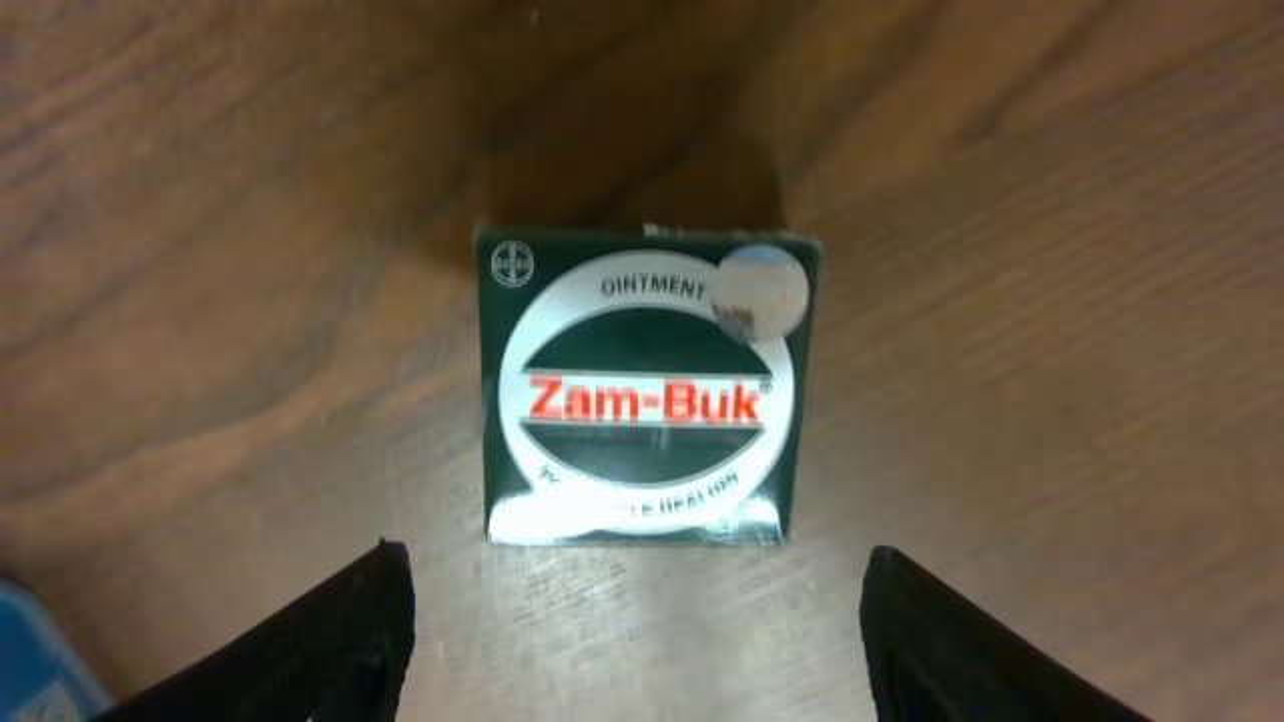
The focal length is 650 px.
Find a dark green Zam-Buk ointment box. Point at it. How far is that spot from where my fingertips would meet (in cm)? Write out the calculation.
Where the fingertips would meet: at (634, 597), depth ≈ 9.5 cm
Dark green Zam-Buk ointment box: at (649, 323), depth ≈ 11.9 cm
Forward = object depth − fingertip depth = 11.9 − 9.5 = 2.4 cm
Right of the fingertips ≈ 0.3 cm
Down from the fingertips ≈ -4.1 cm
Distance = √(forward² + right² + down²) = √(2.4² + 0.3² + (-4.1)²) = 4.8 cm
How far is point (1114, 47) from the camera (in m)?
0.131
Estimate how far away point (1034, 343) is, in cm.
14.8
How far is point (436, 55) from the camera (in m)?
0.130
